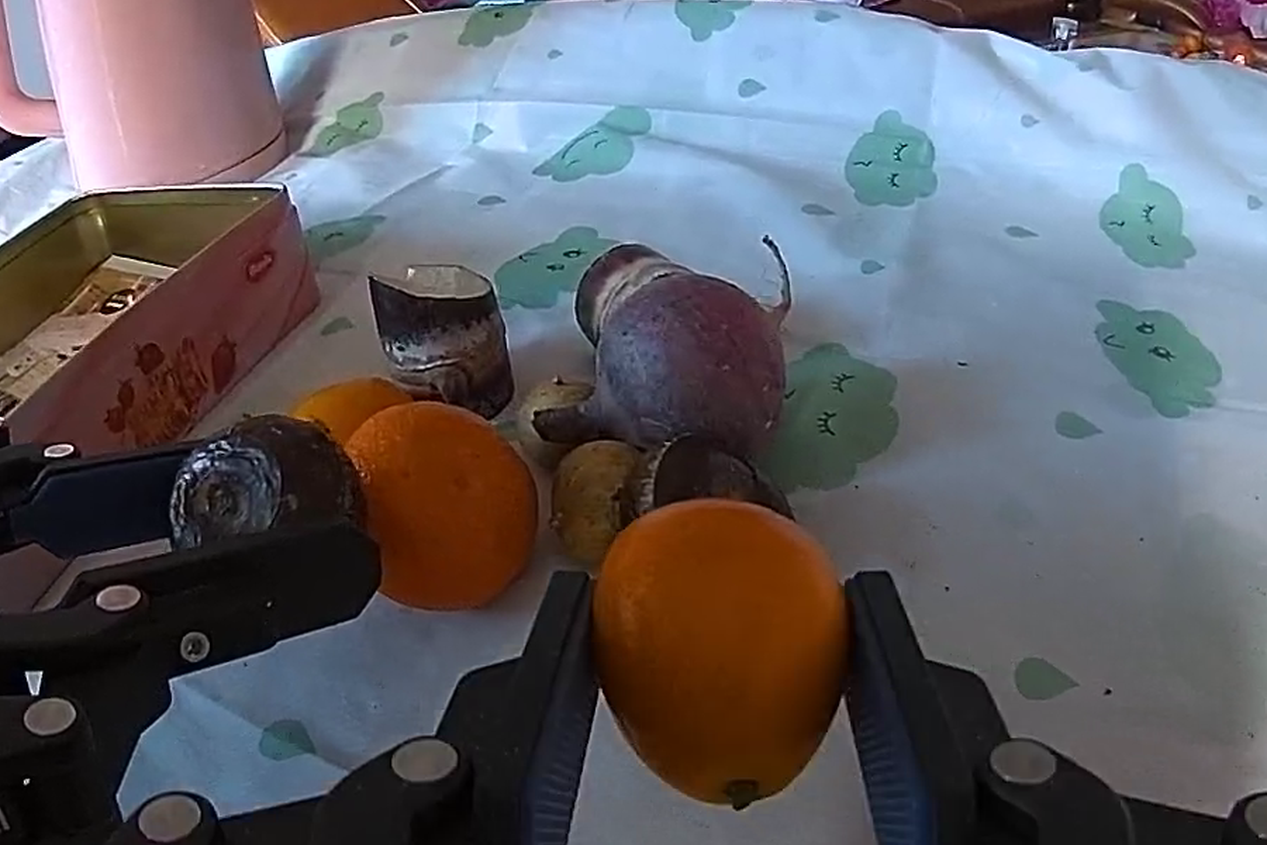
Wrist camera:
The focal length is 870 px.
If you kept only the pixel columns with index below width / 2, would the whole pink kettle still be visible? yes
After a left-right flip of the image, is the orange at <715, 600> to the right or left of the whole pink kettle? left
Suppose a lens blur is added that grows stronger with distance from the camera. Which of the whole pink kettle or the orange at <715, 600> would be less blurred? the orange
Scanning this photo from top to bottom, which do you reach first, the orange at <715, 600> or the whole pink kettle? the whole pink kettle
